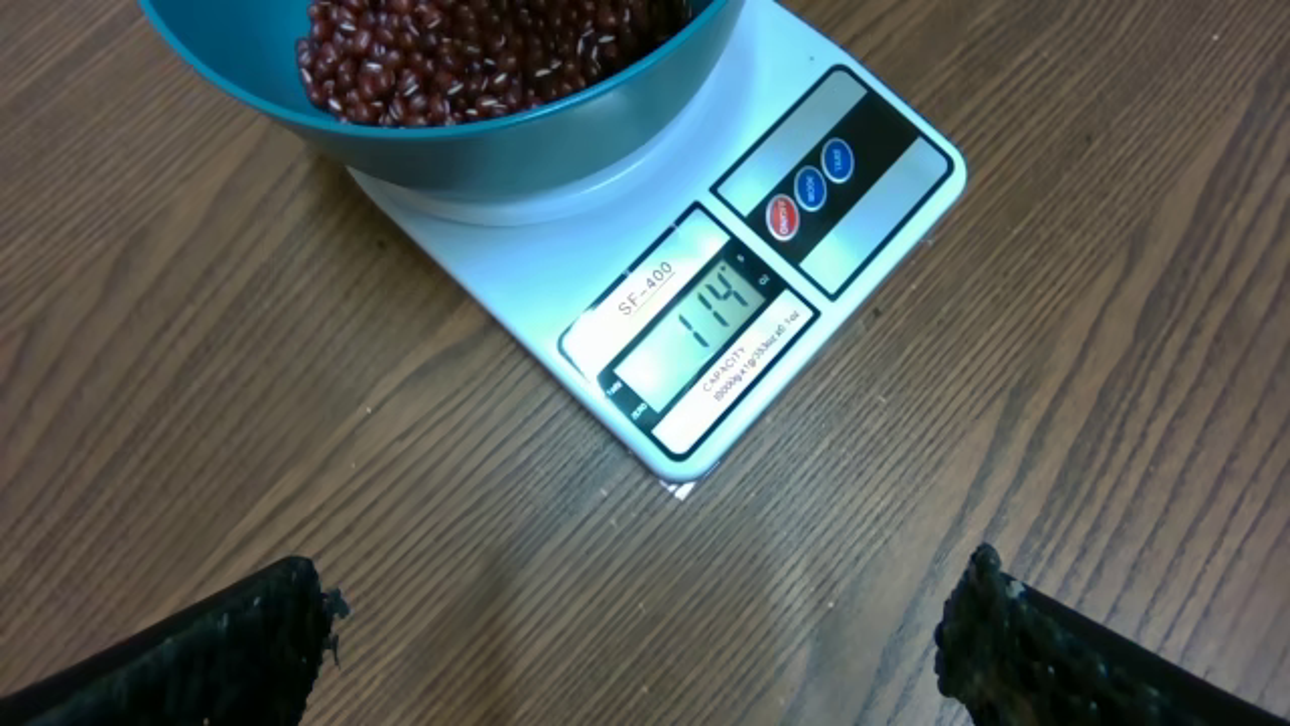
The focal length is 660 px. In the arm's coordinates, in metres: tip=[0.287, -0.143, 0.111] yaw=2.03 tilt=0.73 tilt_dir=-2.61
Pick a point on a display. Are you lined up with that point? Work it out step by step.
Display: pixel (696, 325)
Going straight down, the gripper lands at: (667, 569)
Error right in the picture ≈ 0.010 m
Error up in the picture ≈ 0.076 m
Picture right, in the arm's axes = (cos(yaw), sin(yaw)) = (cos(2.03), sin(2.03)) = (-0.443, 0.896)
Picture up, in the arm's axes = (-sin(yaw), cos(yaw)) = (-0.896, -0.443)
Move = error right × picture right + error up × picture up = 0.010 × (-0.443, 0.896) + 0.076 × (-0.896, -0.443) = (-0.073, -0.025) m
Goal = tip + move = (0.287, -0.143) + (-0.073, -0.025) = (0.214, -0.168) m
Length of the move = √((-0.073)² + (-0.025)²) = 0.077 m
Lined up (within 0.02 m)? 0.077 ≥ 0.02, so no
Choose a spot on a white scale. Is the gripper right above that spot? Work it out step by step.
White scale: pixel (674, 275)
Going straight down, the gripper lands at: (667, 569)
Error right in the picture ≈ 0.003 m
Error up in the picture ≈ 0.092 m
Picture right, in the arm's axes = (cos(yaw), sin(yaw)) = (cos(2.03), sin(2.03)) = (-0.443, 0.896)
Picture up, in the arm's axes = (-sin(yaw), cos(yaw)) = (-0.896, -0.443)
Move = error right × picture right + error up × picture up = 0.003 × (-0.443, 0.896) + 0.092 × (-0.896, -0.443) = (-0.084, -0.038) m
Goal = tip + move = (0.287, -0.143) + (-0.084, -0.038) = (0.203, -0.181) m
Length of the move = √((-0.084)² + (-0.038)²) = 0.092 m
Lined up (within 0.02 m)? 0.092 ≥ 0.02, so no
